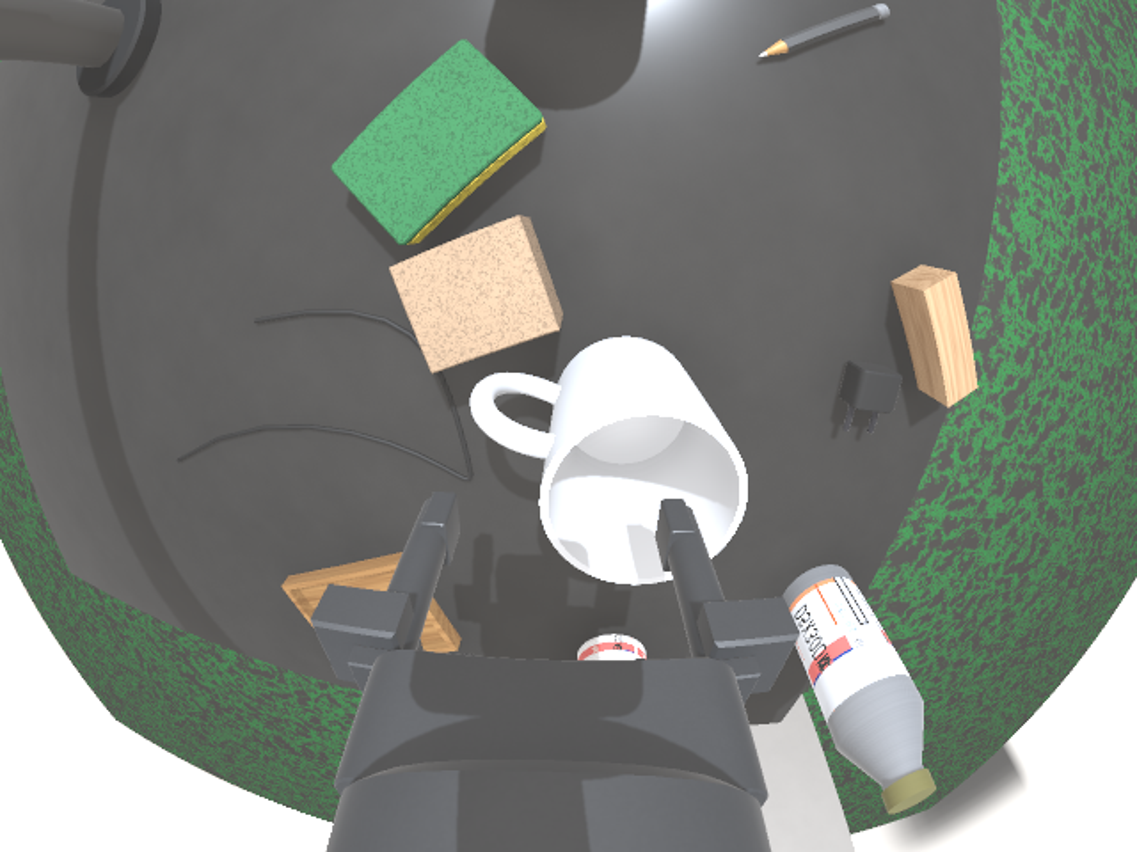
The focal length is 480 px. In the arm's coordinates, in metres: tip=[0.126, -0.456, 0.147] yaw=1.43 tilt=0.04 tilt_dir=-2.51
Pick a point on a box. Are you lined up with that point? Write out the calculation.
Box: at (478, 293)
Going straight down, the gripper lands at: (568, 397)
Offset right in the image ≈ -0.039 m
Offset up in the image ≈ 0.061 m
Image right, in the arm's axes = (cos(yaw), sin(yaw)) = (cos(1.43), sin(1.43)) = (0.140, 0.990)
Image up, in the arm's axes = (-sin(yaw), cos(yaw)) = (-0.990, 0.140)
Move = offset right · image right + offset up · image up = -0.039 · (0.140, 0.990) + 0.061 · (-0.990, 0.140) = (-0.066, -0.030) m
New position = tip + move = (0.126, -0.456) + (-0.066, -0.030) = (0.060, -0.486) m
Distance to move = √((-0.066)² + (-0.030)²) = 0.072 m
Lined up (within 0.02 m)? 0.072 ≥ 0.02, so no
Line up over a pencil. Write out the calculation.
Pencil: at (826, 29)
Going straight down, the gripper lands at: (568, 397)
Offset right in the image ≈ 0.130 m
Offset up in the image ≈ 0.219 m
Image right, in the arm's axes = (cos(yaw), sin(yaw)) = (cos(1.43), sin(1.43)) = (0.140, 0.990)
Image up, in the arm's axes = (-sin(yaw), cos(yaw)) = (-0.990, 0.140)
Move = offset right · image right + offset up · image up = 0.130 · (0.140, 0.990) + 0.219 · (-0.990, 0.140) = (-0.199, 0.159) m
New position = tip + move = (0.126, -0.456) + (-0.199, 0.159) = (-0.073, -0.297) m
Distance to move = √((-0.199)² + 0.159²) = 0.255 m
Lined up before moving (within 0.02 m)? 0.255 ≥ 0.02, so no
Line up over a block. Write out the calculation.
Block: at (937, 332)
Going straight down, the gripper lands at: (568, 397)
Offset right in the image ≈ 0.200 m
Offset up in the image ≈ 0.061 m
Image right, in the arm's axes = (cos(yaw), sin(yaw)) = (cos(1.43), sin(1.43)) = (0.140, 0.990)
Image up, in the arm's axes = (-sin(yaw), cos(yaw)) = (-0.990, 0.140)
Move = offset right · image right + offset up · image up = 0.200 · (0.140, 0.990) + 0.061 · (-0.990, 0.140) = (-0.032, 0.207) m
New position = tip + move = (0.126, -0.456) + (-0.032, 0.207) = (0.094, -0.249) m
Distance to move = √((-0.032)² + 0.207²) = 0.209 m
Lined up before moving (within 0.02 m)? 0.209 ≥ 0.02, so no
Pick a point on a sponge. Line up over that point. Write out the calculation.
Sponge: at (437, 142)
Going straight down, the gripper lands at: (568, 397)
Offset right in the image ≈ -0.063 m
Offset up in the image ≈ 0.130 m
Image right, in the arm's axes = (cos(yaw), sin(yaw)) = (cos(1.43), sin(1.43)) = (0.140, 0.990)
Image up, in the arm's axes = (-sin(yaw), cos(yaw)) = (-0.990, 0.140)
Move = offset right · image right + offset up · image up = -0.063 · (0.140, 0.990) + 0.130 · (-0.990, 0.140) = (-0.138, -0.044) m
New position = tip + move = (0.126, -0.456) + (-0.138, -0.044) = (-0.012, -0.500) m
Distance to move = √((-0.138)² + (-0.044)²) = 0.145 m
Lined up before moving (within 0.02 m)? 0.145 ≥ 0.02, so no
